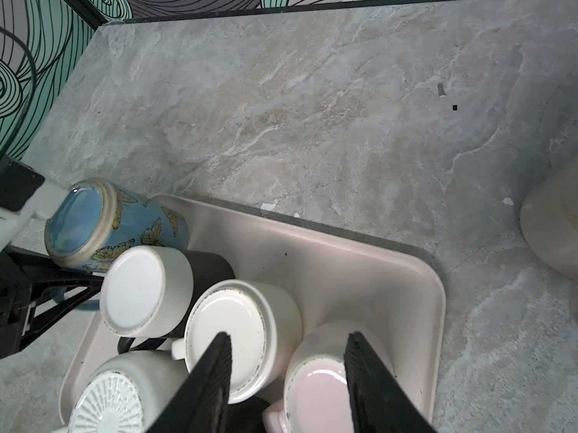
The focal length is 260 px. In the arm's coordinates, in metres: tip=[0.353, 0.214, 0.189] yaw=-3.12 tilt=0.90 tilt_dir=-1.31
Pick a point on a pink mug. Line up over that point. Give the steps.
Pink mug: pixel (315, 387)
Where the gripper would land: (327, 330)
Offset right in the picture ≈ -0.006 m
Offset up in the picture ≈ -0.027 m
Picture right, in the arm's axes = (cos(yaw), sin(yaw)) = (cos(-3.12), sin(-3.12)) = (-1.000, -0.022)
Picture up, in the arm's axes = (-sin(yaw), cos(yaw)) = (0.022, -1.000)
Move = offset right * picture right + offset up * picture up = -0.006 * (-1.000, -0.022) + (-0.027) * (0.022, -1.000) = (0.005, 0.027) m
Target = tip + move = (0.353, 0.214) + (0.005, 0.027) = (0.358, 0.241) m
Distance to move = sqrt(0.005^2 + 0.027^2) = 0.027 m
Already lined up (within 0.02 m)? 0.027 >= 0.02, so no
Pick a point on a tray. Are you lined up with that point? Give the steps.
Tray: pixel (306, 234)
Where the gripper would land: (327, 330)
Offset right in the picture ≈ -0.028 m
Offset up in the picture ≈ 0.087 m
Picture right, in the arm's axes = (cos(yaw), sin(yaw)) = (cos(-3.12), sin(-3.12)) = (-1.000, -0.022)
Picture up, in the arm's axes = (-sin(yaw), cos(yaw)) = (0.022, -1.000)
Move = offset right * picture right + offset up * picture up = -0.028 * (-1.000, -0.022) + 0.087 * (0.022, -1.000) = (0.030, -0.086) m
Target = tip + move = (0.353, 0.214) + (0.030, -0.086) = (0.383, 0.128) m
Distance to move = sqrt(0.030^2 + (-0.086)^2) = 0.091 m
Lined up (within 0.02 m)? 0.091 >= 0.02, so no
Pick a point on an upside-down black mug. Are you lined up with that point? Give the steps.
Upside-down black mug: pixel (150, 286)
Where the gripper would land: (327, 330)
Offset right in the picture ≈ -0.139 m
Offset up in the picture ≈ 0.031 m
Picture right, in the arm's axes = (cos(yaw), sin(yaw)) = (cos(-3.12), sin(-3.12)) = (-1.000, -0.022)
Picture up, in the arm's axes = (-sin(yaw), cos(yaw)) = (0.022, -1.000)
Move = offset right * picture right + offset up * picture up = -0.139 * (-1.000, -0.022) + 0.031 * (0.022, -1.000) = (0.140, -0.028) m
Target = tip + move = (0.353, 0.214) + (0.140, -0.028) = (0.493, 0.186) m
Distance to move = sqrt(0.140^2 + (-0.028)^2) = 0.143 m
Lined up (within 0.02 m)? 0.143 >= 0.02, so no
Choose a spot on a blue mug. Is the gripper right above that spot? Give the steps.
Blue mug: pixel (114, 226)
Where the gripper would land: (327, 330)
Offset right in the picture ≈ -0.187 m
Offset up in the picture ≈ 0.082 m
Picture right, in the arm's axes = (cos(yaw), sin(yaw)) = (cos(-3.12), sin(-3.12)) = (-1.000, -0.022)
Picture up, in the arm's axes = (-sin(yaw), cos(yaw)) = (0.022, -1.000)
Move = offset right * picture right + offset up * picture up = -0.187 * (-1.000, -0.022) + 0.082 * (0.022, -1.000) = (0.189, -0.078) m
Target = tip + move = (0.353, 0.214) + (0.189, -0.078) = (0.542, 0.136) m
Distance to move = sqrt(0.189^2 + (-0.078)^2) = 0.204 m
Lined up (within 0.02 m)? 0.204 >= 0.02, so no
